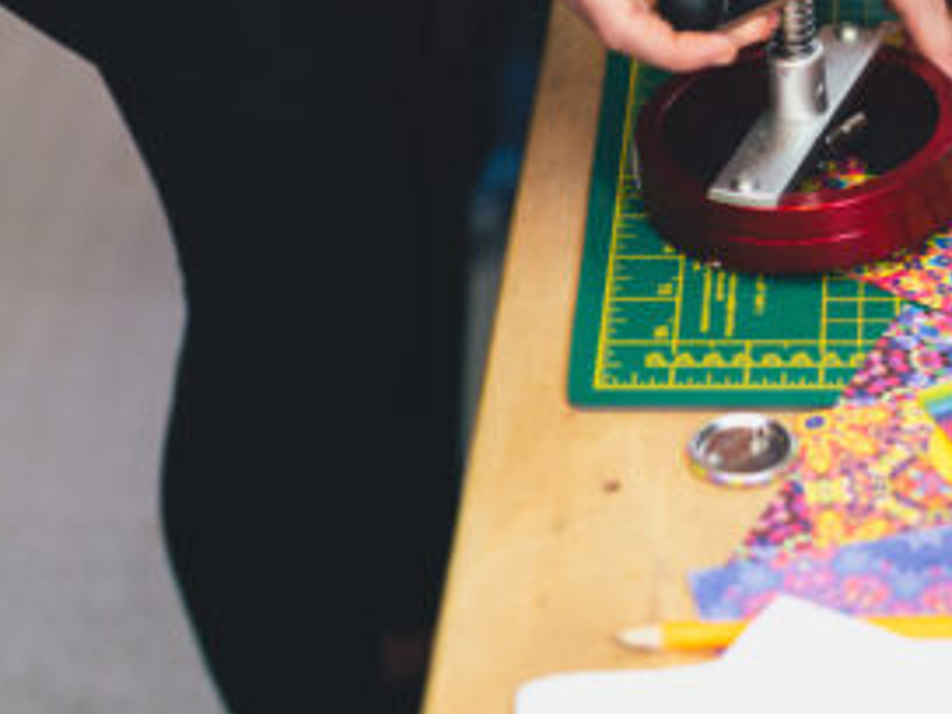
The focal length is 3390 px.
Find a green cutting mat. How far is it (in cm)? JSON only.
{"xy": [845, 316], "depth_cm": 122.3}
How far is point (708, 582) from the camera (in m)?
1.115
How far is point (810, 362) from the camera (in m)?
1.203
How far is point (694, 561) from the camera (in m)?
1.127
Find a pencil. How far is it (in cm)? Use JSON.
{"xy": [908, 628], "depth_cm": 109.7}
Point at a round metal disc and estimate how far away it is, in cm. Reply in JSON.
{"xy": [740, 449], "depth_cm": 116.5}
